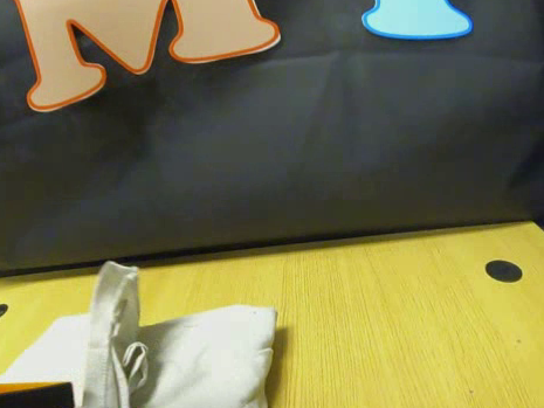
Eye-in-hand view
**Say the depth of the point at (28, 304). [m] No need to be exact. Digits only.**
0.56

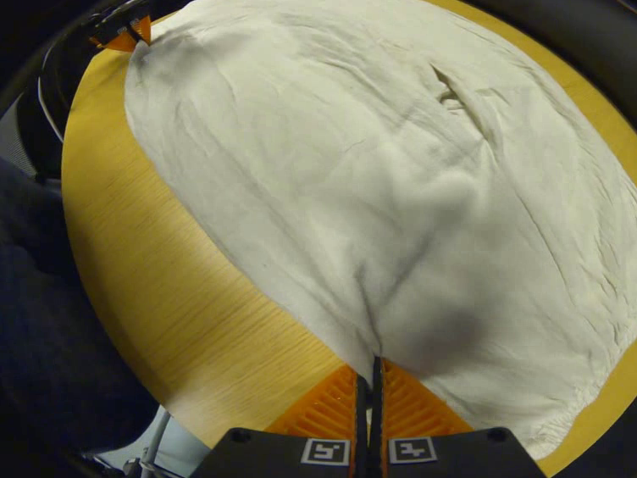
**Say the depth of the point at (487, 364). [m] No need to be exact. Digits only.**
0.15

